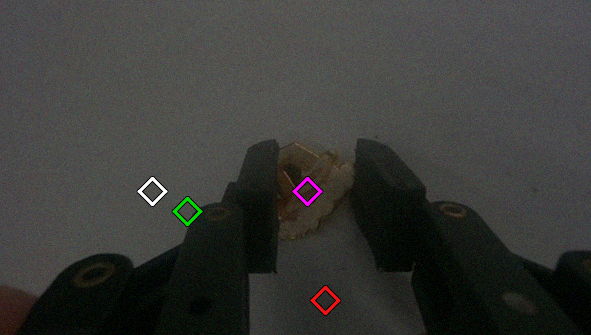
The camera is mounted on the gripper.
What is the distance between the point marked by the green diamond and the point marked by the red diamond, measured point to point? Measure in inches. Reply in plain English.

Straight-line distance, the point marked by the green diamond to the point marked by the red diamond: 2.5 inches.

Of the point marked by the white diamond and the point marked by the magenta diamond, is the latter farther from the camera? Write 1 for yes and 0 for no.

0

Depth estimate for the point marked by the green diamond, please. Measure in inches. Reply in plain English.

The range from the camera to the point marked by the green diamond is 4.8 inches.

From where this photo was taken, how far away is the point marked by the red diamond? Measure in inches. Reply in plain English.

The image puts the point marked by the red diamond at a depth of 4.1 inches.

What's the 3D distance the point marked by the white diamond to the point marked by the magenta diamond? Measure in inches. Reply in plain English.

A string stretched from the point marked by the white diamond to the point marked by the magenta diamond would measure 2.9 inches.

